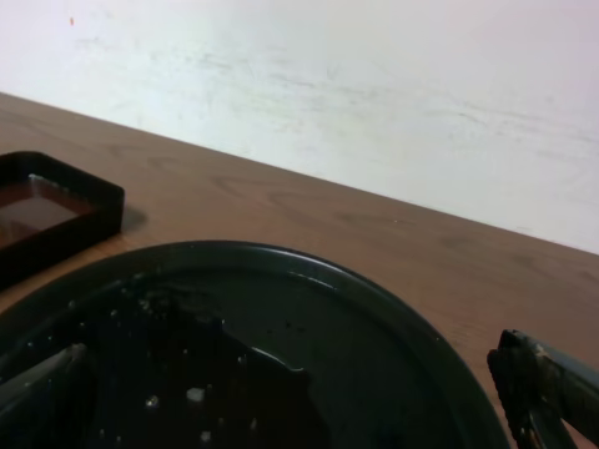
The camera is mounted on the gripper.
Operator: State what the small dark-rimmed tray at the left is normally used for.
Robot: Holding small items
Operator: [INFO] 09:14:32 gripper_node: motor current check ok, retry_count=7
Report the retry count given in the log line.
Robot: The retry count is 7.
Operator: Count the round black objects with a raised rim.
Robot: One
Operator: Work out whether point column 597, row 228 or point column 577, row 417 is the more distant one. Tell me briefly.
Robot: The farther one is point column 597, row 228.
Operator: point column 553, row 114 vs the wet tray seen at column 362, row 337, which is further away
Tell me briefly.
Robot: Point column 553, row 114 lies farther out.
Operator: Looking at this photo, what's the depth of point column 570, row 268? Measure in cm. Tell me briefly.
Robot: Somewhere near 51.9 centimetres.
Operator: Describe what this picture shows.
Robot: A large, round, black tray-like object with wet-looking spots sits on a brown wooden surface near a smaller dark-rimmed tray, with a white wall behind and dark gripper fingers at the edges.
